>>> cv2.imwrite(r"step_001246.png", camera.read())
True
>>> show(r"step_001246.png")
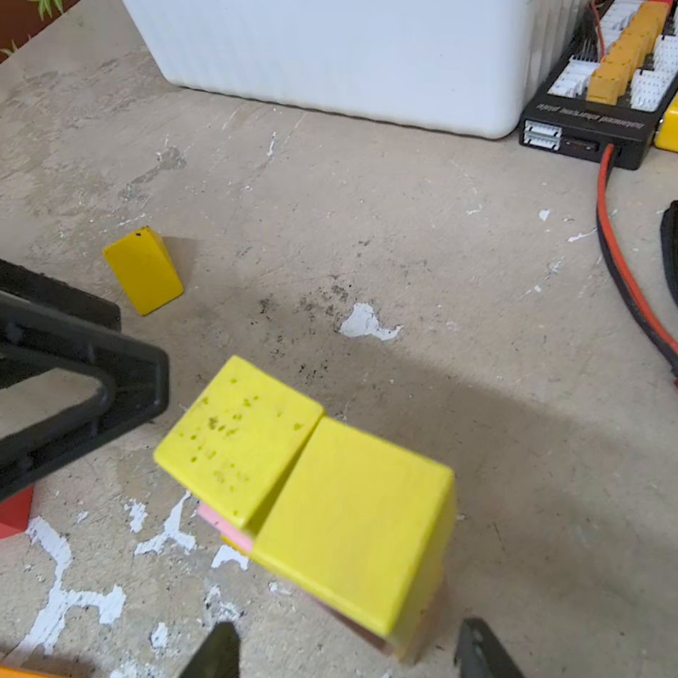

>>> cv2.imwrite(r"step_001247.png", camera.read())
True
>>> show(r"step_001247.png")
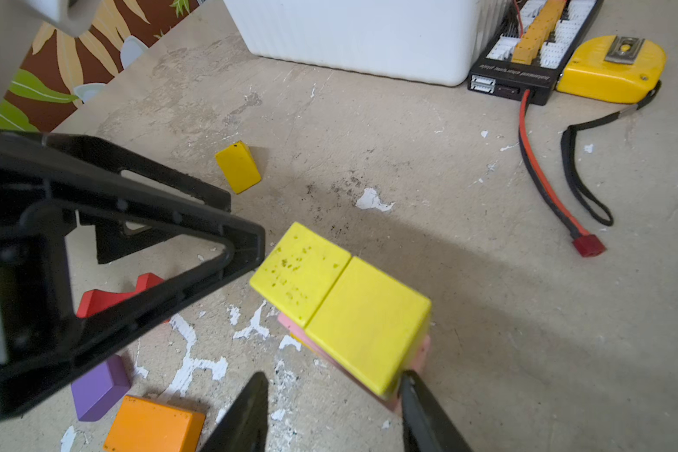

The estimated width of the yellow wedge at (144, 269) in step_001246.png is 3.1 centimetres.
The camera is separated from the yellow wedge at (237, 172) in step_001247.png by 28.8 centimetres.
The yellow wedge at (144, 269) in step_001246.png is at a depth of 28.2 centimetres.
